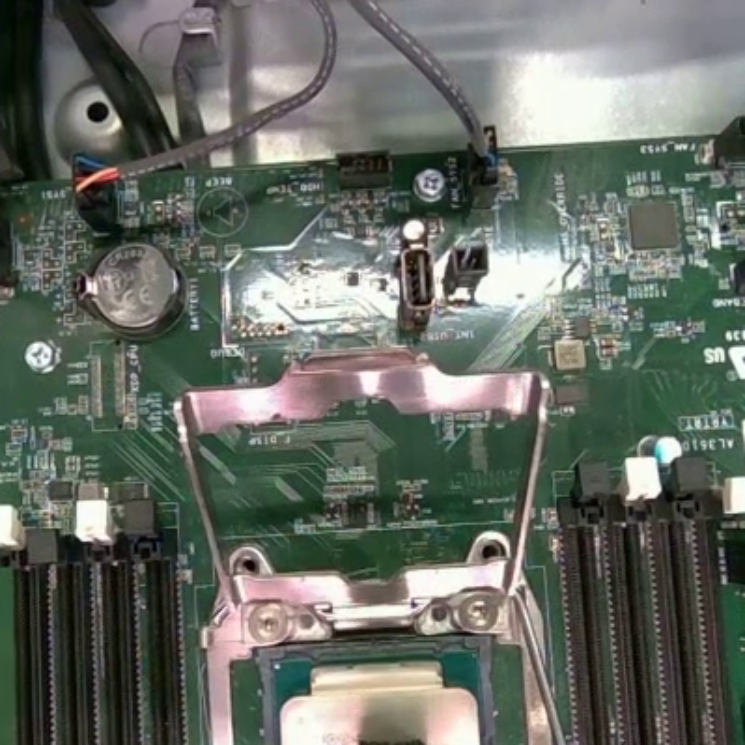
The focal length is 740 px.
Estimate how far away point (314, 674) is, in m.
0.161
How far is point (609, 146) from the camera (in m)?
0.176
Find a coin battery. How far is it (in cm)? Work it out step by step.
Pixel: (127, 284)
Edge pixels: (103, 258), (171, 327)
Span in pixels = sqrt((171 - 103)^2 + (327 - 258)^2) = 97 px
Actual span: about 2.2 cm
Depth = focal length * actual span / span in pixels = 740 * 2.2 / 97 = 16.8 cm
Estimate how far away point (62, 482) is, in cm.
17.2
